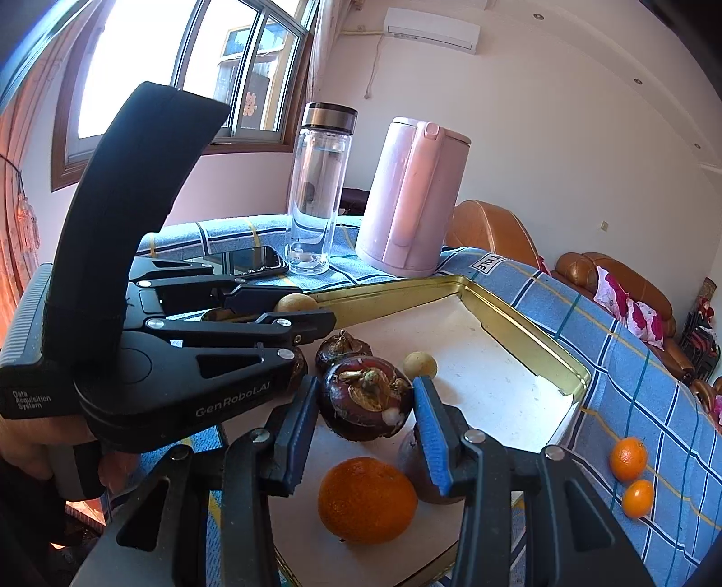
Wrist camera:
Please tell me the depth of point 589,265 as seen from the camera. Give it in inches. Approximately 72.0 inches.
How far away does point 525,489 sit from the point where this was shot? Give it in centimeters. Approximately 5.9 centimeters.
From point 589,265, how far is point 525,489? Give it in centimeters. Approximately 266.2 centimeters.
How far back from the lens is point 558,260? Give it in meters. Approximately 2.149 meters.
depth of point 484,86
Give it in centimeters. Approximately 160.0 centimeters.
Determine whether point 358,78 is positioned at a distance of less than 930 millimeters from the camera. No.
